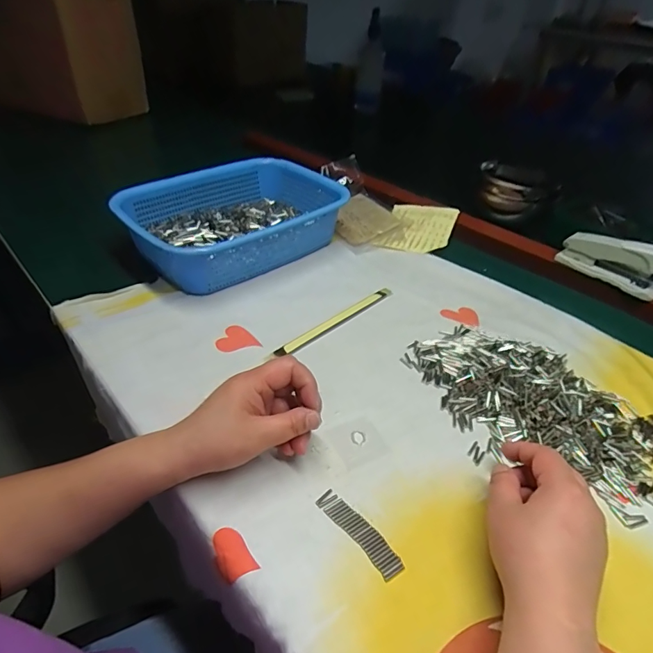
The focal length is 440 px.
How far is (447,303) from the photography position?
21.71 inches

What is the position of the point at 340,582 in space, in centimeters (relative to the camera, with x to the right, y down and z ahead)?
(0.9, 17.5, 28.8)

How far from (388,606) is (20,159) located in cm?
183.5

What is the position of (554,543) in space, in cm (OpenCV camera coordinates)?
(13.5, 12.9, 25.2)

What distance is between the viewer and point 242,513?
0.326 metres

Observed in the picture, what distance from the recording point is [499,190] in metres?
0.698

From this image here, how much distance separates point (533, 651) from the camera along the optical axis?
21.5 cm

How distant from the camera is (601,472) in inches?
14.28

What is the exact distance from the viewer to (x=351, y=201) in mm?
731

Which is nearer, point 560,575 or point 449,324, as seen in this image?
point 560,575

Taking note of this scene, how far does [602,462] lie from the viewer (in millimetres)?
369

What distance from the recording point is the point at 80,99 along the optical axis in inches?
55.15

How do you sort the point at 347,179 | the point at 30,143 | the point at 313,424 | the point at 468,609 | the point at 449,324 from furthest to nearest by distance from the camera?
1. the point at 30,143
2. the point at 347,179
3. the point at 449,324
4. the point at 313,424
5. the point at 468,609

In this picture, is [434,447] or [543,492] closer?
[543,492]

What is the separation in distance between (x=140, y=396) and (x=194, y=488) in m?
0.138

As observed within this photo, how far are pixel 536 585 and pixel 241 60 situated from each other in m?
1.695

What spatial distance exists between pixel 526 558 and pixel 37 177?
6.230ft

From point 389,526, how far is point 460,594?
0.064 meters

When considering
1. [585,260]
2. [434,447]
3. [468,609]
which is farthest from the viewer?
[585,260]

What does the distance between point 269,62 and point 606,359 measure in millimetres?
1483

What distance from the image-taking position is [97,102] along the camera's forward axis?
139.0cm

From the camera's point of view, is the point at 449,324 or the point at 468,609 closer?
the point at 468,609

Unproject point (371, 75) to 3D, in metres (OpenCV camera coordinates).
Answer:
(0.115, -0.638, 1.183)
